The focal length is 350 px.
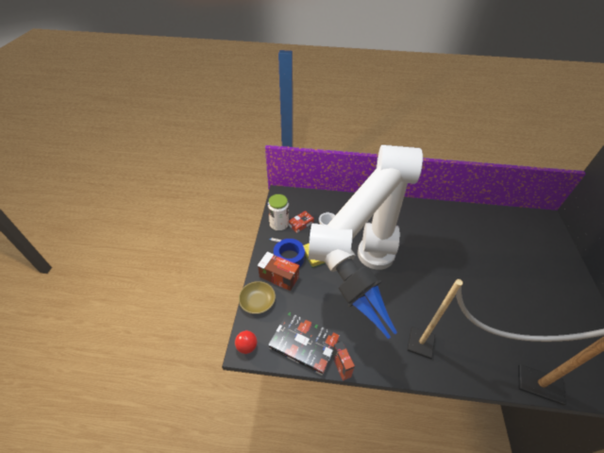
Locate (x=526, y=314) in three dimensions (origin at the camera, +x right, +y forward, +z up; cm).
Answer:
(76.0, 119.5, -29.9)

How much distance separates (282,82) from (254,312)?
1.452 m

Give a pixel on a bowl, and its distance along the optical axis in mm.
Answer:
[257,297], 1220 mm

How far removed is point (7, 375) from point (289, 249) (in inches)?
70.39

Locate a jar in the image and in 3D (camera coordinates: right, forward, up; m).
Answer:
(278, 212), at (-0.089, 1.350, 0.052)

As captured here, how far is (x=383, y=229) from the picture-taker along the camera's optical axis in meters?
1.200

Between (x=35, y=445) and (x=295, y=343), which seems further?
(x=35, y=445)

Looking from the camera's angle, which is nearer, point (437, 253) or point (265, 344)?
point (265, 344)

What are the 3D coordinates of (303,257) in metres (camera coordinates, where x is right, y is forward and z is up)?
(0.005, 1.296, -0.113)

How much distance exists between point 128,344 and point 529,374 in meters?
1.954

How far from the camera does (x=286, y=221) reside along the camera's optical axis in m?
1.408

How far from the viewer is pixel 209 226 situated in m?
2.641

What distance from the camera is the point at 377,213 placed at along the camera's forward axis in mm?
1184

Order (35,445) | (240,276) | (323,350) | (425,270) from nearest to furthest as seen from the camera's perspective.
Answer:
(323,350), (425,270), (35,445), (240,276)

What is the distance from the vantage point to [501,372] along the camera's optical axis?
3.494 feet

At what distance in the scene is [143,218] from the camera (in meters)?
2.690

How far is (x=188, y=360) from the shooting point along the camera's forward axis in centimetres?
197.0

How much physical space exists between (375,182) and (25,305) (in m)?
2.332

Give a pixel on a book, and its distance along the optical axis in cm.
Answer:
[304,343], 108.6 cm

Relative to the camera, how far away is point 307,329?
1115 millimetres
